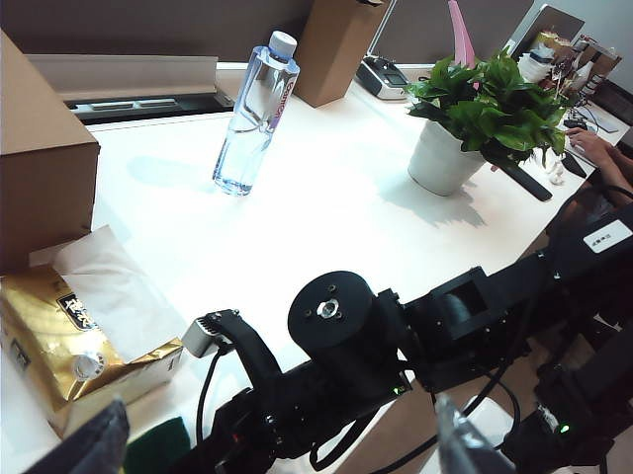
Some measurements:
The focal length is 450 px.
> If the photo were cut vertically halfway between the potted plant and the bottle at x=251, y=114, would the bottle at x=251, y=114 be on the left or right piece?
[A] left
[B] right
A
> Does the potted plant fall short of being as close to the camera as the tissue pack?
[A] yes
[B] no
A
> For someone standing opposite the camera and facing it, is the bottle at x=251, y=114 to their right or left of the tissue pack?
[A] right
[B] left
B
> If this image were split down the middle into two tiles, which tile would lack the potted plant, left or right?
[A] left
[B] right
A
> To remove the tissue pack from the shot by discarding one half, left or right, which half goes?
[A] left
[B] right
A
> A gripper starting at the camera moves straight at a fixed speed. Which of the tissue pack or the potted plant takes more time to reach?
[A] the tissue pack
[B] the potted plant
B
